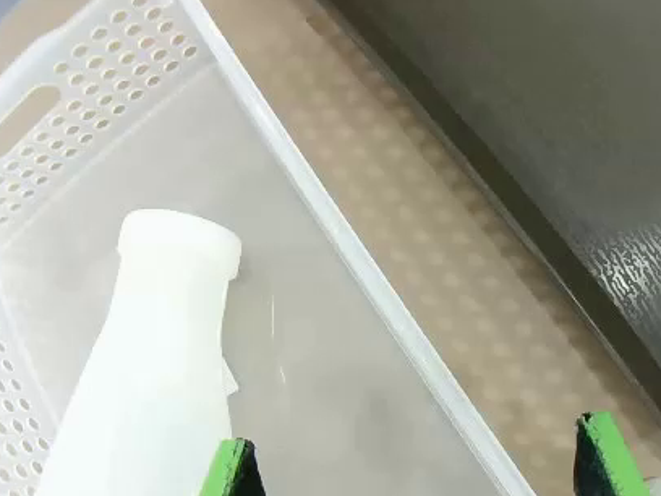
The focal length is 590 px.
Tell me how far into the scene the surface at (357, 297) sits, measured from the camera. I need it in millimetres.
Estimated at 255 mm.
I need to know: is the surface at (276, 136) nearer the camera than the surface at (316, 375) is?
Yes
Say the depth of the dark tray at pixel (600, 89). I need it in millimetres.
Approximately 241 mm.
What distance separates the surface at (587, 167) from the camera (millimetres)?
Roughly 237 mm.
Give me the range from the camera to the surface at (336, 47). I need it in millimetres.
The camera is 278 mm from the surface at (336, 47).
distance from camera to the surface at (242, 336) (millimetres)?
Approximately 265 mm.
